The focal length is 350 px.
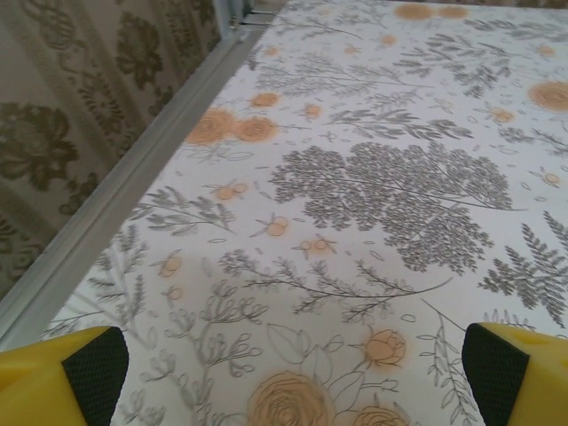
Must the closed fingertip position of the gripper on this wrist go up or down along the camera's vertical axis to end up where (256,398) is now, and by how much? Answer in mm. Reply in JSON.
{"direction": "down", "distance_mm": 53}

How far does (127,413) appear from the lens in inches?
6.44

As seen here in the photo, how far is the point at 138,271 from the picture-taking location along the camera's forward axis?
211 millimetres

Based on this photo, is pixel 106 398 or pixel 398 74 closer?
pixel 106 398

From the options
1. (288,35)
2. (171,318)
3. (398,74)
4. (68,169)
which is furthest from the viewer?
(288,35)

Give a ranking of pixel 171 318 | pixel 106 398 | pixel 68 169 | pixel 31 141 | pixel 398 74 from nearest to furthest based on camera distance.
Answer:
pixel 106 398, pixel 171 318, pixel 31 141, pixel 68 169, pixel 398 74

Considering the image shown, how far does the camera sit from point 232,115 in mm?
295

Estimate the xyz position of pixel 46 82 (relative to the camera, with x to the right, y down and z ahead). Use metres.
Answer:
(-0.178, -0.097, 0.253)

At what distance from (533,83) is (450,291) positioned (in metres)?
0.21

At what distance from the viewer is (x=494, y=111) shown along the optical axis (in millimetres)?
268

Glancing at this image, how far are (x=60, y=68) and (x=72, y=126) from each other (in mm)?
44

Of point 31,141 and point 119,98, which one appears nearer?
point 31,141

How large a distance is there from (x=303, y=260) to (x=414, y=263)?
0.209 feet

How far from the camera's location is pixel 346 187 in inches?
9.26

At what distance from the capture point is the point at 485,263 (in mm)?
193

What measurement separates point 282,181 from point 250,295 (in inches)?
3.41

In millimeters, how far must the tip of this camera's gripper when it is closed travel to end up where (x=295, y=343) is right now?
89

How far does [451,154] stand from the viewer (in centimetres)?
24.5

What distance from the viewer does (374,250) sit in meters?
0.20

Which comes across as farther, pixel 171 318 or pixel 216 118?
pixel 216 118

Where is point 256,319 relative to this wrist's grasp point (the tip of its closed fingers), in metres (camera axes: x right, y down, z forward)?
(-0.019, 0.022, 0.093)

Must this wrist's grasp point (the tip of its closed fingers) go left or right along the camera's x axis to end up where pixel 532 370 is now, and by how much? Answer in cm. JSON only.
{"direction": "right", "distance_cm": 4.6}

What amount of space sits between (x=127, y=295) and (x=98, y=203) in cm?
9.0

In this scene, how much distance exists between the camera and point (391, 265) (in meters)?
0.20

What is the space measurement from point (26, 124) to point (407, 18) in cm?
37.2

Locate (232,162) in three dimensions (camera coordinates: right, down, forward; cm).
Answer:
(-4.1, -3.8, 26.0)

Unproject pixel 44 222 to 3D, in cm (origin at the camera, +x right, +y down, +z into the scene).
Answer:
(-19.2, 0.7, 27.2)
